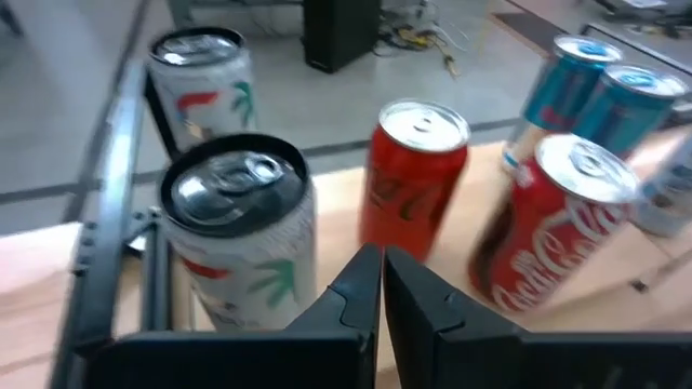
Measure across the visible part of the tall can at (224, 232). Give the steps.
Real size ≈ 5.1 cm
Endpoints: (166, 235), (314, 229)
Apparent size = √((314 − 166)² + (235 − 229)²) = 148 px
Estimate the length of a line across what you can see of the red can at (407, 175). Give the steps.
Real size ≈ 5.4 cm
Endpoints: (368, 163), (452, 190)
Apparent size = √((452 − 368)² + (190 − 163)²) = 88 px
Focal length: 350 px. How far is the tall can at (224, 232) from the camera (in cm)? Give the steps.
Depth = focal length × real size ÷ apparent size = 350 × 5.1 ÷ 148 = 12.1 cm
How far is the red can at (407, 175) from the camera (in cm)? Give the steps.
Depth = focal length × real size ÷ apparent size = 350 × 5.4 ÷ 88 = 21.5 cm
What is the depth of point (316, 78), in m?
2.332
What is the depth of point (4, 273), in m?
0.309
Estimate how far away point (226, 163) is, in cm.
13.1
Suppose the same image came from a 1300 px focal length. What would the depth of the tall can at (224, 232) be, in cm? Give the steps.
Depth = focal length × real size ÷ apparent size = 1300 × 5.1 ÷ 148 = 44.8 cm
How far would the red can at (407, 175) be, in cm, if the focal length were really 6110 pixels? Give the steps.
Depth = focal length × real size ÷ apparent size = 6110 × 5.4 ÷ 88 = 374.9 cm
